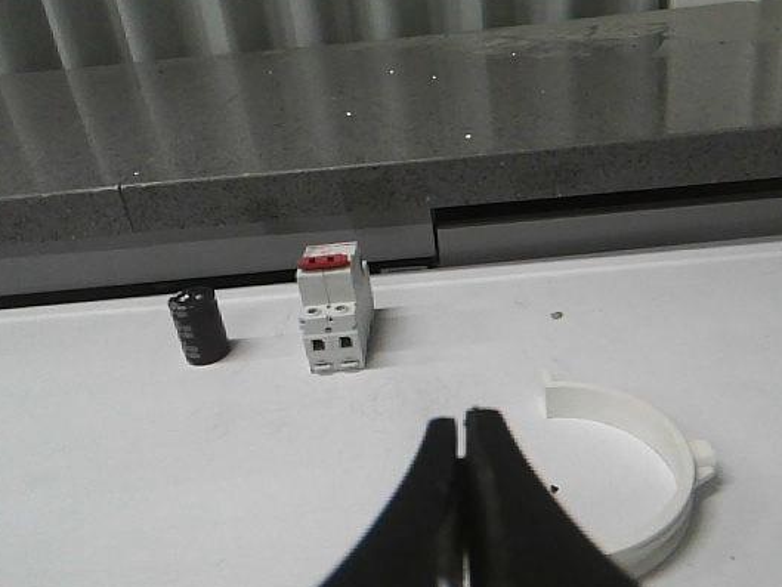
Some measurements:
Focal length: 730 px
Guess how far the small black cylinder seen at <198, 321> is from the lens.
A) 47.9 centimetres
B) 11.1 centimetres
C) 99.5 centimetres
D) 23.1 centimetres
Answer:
A)
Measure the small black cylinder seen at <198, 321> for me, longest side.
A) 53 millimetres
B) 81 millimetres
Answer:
A)
